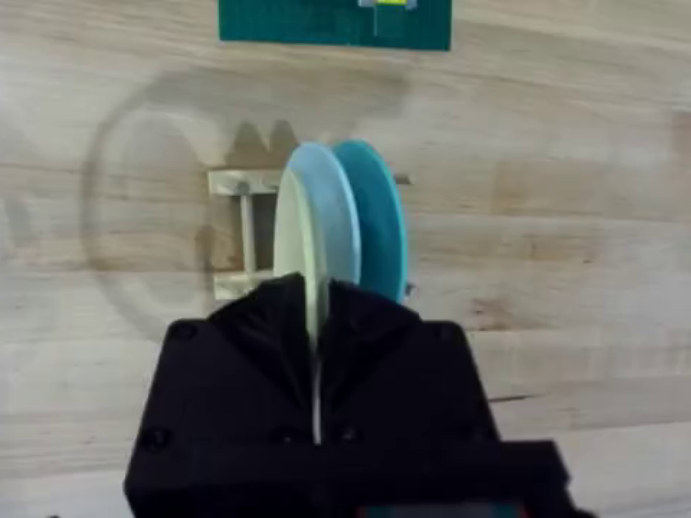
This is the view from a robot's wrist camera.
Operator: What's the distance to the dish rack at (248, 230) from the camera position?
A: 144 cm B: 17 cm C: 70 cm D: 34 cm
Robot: D
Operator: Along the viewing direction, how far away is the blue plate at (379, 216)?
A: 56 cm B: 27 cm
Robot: B
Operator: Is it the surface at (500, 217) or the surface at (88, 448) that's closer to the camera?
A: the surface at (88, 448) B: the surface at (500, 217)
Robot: A
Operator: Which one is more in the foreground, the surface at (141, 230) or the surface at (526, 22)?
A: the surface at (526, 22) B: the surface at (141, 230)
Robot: B
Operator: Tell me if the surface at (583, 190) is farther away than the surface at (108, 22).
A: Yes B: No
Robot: A
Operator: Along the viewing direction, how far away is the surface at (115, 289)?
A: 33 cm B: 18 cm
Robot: A
